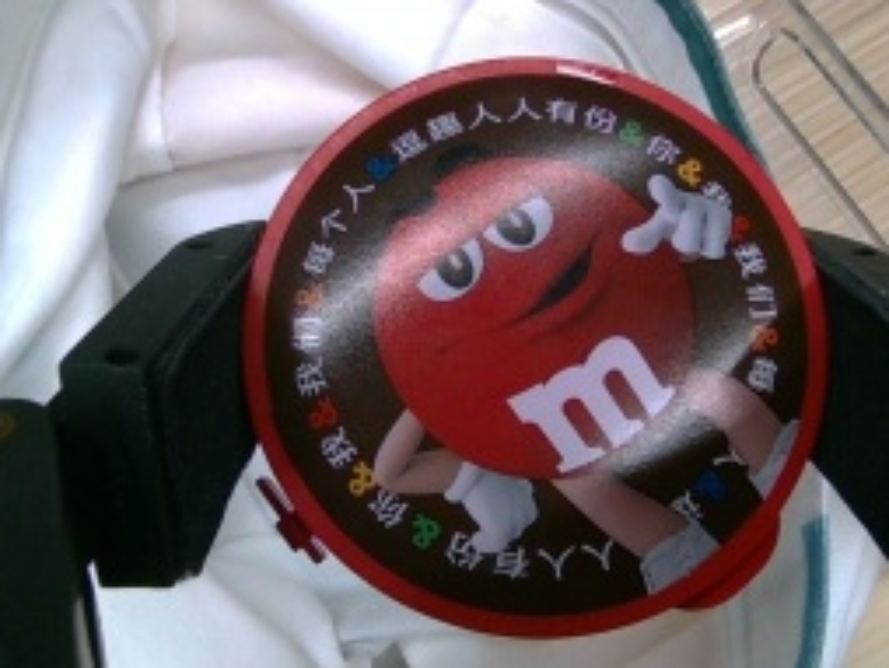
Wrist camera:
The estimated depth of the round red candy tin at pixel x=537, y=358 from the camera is 8.4cm.
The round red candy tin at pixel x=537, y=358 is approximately 6.5cm in width.
